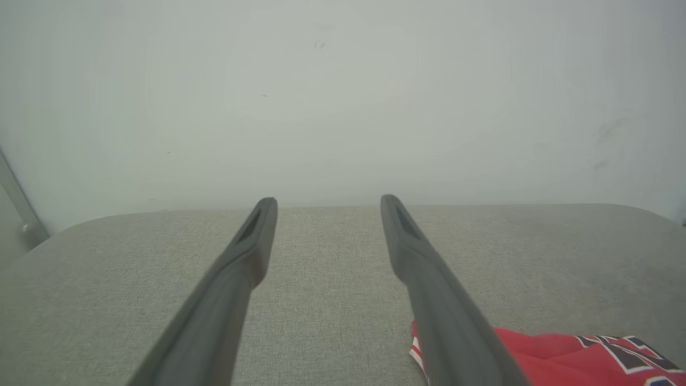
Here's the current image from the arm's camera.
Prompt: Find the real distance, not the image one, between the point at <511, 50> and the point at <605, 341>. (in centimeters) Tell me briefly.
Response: Estimated: 52.5 centimetres.

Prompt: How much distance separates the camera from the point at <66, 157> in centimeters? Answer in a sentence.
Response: The camera is 53.5 centimetres from the point at <66, 157>.

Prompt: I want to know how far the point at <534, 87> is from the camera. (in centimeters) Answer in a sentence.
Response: That's 55.8 centimetres.

